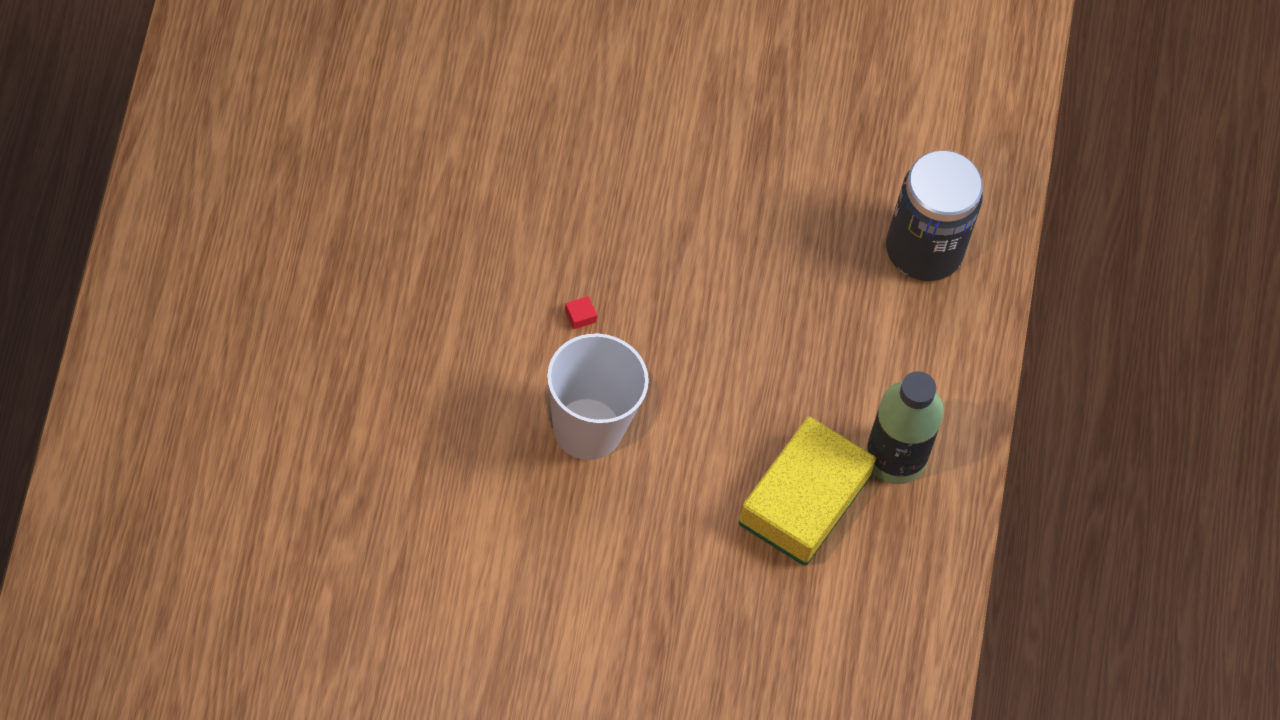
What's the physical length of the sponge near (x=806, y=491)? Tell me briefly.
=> It's 0.12 m long.
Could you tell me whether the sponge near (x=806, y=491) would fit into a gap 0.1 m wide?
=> Yes
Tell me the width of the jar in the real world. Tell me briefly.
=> Just about 0.07 m.
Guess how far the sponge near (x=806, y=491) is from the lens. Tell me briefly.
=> 4.10 m or so.
